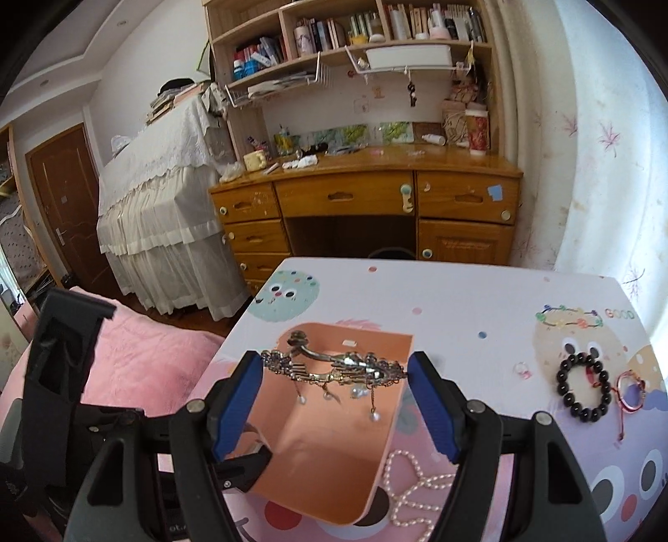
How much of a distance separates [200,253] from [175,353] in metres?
0.720

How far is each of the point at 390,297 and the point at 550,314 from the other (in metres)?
0.235

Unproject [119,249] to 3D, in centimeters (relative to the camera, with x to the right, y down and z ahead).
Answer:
(-149.9, -26.5, 129.2)

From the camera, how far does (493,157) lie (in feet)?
2.248

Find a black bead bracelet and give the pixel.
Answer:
[585, 392]

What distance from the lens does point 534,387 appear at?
190 mm

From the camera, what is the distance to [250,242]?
1065mm

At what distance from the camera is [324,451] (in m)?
0.194

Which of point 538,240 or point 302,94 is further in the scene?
point 302,94

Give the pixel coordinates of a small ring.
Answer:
(521,368)

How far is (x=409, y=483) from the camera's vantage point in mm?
158

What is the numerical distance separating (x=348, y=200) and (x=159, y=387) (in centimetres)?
75.7

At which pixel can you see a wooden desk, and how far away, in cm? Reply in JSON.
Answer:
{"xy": [363, 200], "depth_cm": 78.5}

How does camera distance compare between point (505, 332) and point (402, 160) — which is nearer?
point (505, 332)

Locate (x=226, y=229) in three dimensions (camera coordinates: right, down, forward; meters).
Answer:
(-0.487, -0.260, 1.057)

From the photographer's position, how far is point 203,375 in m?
0.286

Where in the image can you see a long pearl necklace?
(413, 488)

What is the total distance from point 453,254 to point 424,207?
0.637 feet

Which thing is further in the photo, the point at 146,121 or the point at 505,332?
the point at 146,121

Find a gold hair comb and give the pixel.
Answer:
[334, 367]

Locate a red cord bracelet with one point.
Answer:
(632,392)

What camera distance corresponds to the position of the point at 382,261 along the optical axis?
16.13 inches

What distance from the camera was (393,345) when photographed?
0.239 meters
